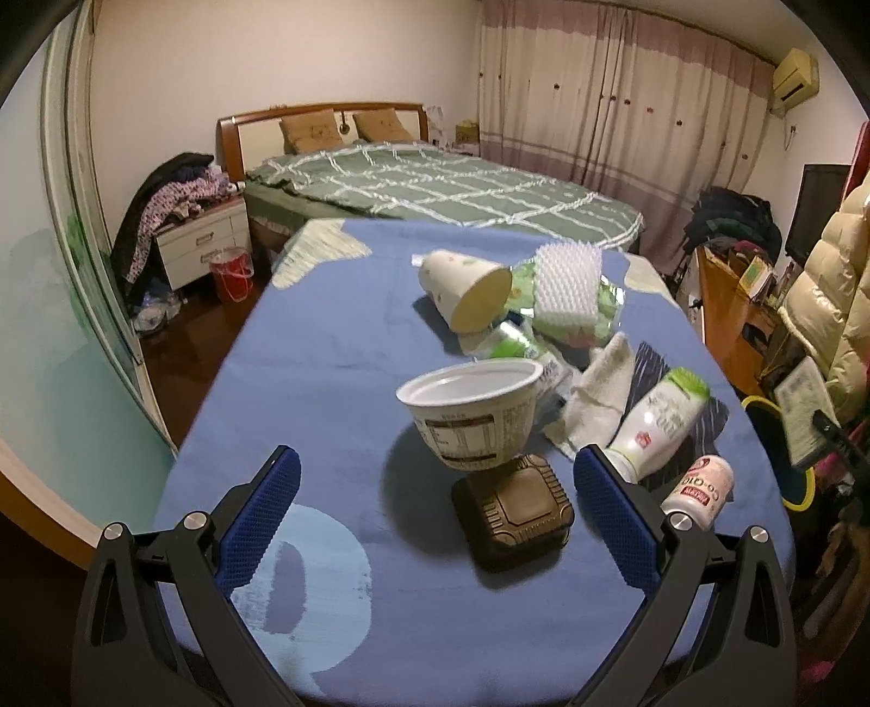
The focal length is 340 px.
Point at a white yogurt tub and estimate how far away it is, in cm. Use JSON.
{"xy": [473, 413], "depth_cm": 17.9}
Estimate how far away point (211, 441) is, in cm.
22.0
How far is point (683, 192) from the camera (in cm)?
195.0
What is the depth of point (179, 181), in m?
1.24
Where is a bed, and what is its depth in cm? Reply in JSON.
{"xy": [435, 184], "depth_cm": 155.2}
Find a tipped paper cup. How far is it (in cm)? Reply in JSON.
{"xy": [463, 287], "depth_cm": 31.3}
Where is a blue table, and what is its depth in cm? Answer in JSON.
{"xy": [325, 354], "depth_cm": 30.4}
